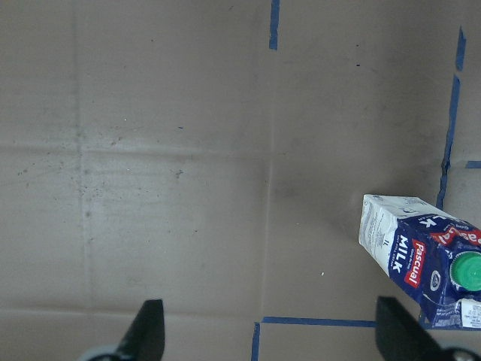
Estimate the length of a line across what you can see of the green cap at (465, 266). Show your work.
True size: about 2.9 cm
Edge pixels: (465, 252), (465, 288)
Apparent size = 288 - 252 = 36 px
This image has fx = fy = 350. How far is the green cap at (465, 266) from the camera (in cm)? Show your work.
Distance from the camera = focal length * true size / apparent size = 350 * 2.9 / 36 = 28.2 cm
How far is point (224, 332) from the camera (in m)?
0.507
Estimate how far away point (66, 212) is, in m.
0.475
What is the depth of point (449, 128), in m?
0.451
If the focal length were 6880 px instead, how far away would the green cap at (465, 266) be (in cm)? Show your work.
Distance from the camera = focal length * true size / apparent size = 6880 * 2.9 / 36 = 554.2 cm
